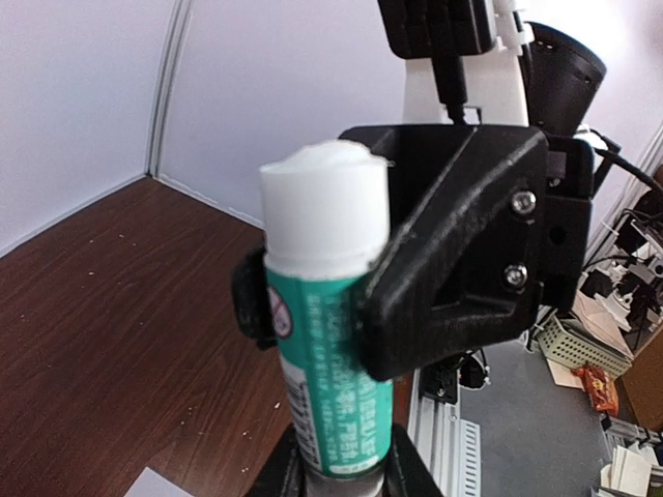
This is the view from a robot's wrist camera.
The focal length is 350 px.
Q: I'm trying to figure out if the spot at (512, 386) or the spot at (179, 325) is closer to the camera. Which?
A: the spot at (179, 325)
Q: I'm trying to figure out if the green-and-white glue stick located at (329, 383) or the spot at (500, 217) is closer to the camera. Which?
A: the green-and-white glue stick located at (329, 383)
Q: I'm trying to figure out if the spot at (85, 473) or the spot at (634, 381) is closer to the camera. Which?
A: the spot at (85, 473)
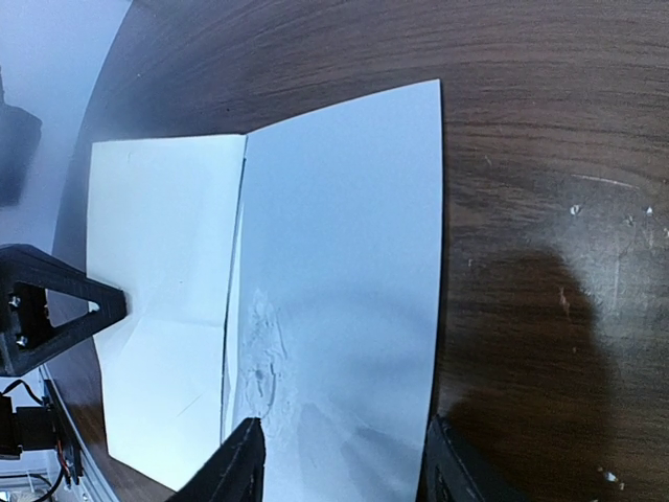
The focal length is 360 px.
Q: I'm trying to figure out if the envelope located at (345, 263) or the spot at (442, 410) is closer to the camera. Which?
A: the spot at (442, 410)
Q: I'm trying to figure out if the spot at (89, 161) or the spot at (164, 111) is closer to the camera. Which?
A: the spot at (164, 111)
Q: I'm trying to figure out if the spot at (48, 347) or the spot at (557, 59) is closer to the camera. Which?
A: the spot at (557, 59)
